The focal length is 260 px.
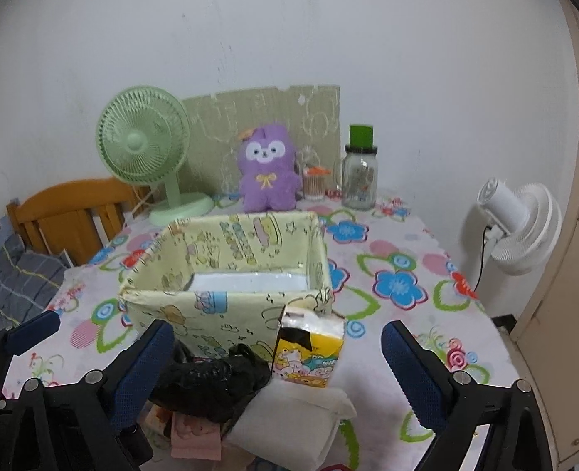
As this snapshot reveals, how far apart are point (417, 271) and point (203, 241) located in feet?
1.03

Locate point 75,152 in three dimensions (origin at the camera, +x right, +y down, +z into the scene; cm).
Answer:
(-71.9, -29.9, 61.3)

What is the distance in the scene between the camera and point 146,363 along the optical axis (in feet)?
0.25

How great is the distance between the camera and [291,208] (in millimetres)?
570

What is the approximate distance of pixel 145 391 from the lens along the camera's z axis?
7.1 cm

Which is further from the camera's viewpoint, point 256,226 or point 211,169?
point 211,169

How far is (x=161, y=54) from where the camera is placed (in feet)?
1.64

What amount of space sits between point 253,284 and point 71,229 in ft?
2.93

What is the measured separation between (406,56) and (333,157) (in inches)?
14.04

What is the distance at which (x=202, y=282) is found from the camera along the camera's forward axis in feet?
1.13

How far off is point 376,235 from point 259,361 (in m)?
0.34

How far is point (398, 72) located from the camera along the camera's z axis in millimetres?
519

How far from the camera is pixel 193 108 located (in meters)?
0.59

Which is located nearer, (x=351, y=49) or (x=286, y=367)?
(x=286, y=367)

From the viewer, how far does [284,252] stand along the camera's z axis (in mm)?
337

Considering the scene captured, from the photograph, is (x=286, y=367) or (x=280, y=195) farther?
(x=280, y=195)

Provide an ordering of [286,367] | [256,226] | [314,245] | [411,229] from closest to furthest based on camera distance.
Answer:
[286,367]
[314,245]
[256,226]
[411,229]

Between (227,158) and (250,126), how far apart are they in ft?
0.35

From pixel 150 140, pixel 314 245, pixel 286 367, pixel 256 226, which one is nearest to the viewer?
pixel 286 367

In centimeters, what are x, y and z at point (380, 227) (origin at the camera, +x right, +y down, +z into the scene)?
(18.1, -1.7, 48.6)

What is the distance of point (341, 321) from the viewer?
0.588ft

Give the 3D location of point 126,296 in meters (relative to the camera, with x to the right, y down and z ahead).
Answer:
(-0.145, 0.052, 0.191)

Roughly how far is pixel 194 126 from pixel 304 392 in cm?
65.8
